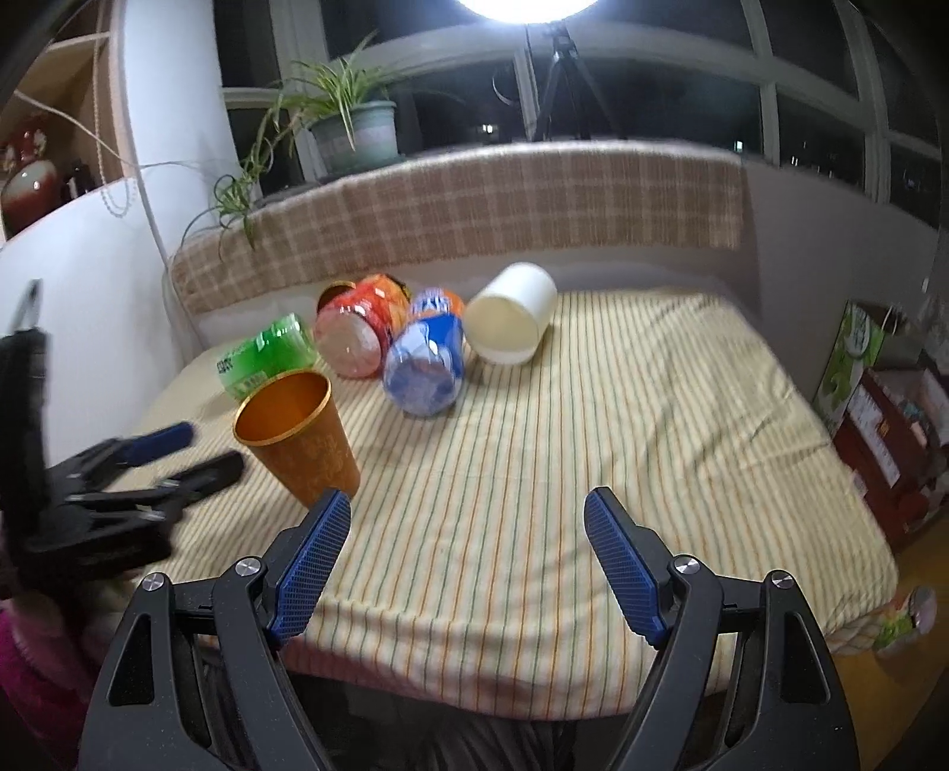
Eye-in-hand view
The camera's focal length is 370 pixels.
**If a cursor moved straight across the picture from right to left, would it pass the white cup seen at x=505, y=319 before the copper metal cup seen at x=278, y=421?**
Yes.

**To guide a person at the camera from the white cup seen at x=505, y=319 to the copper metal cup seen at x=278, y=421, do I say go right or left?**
Left.

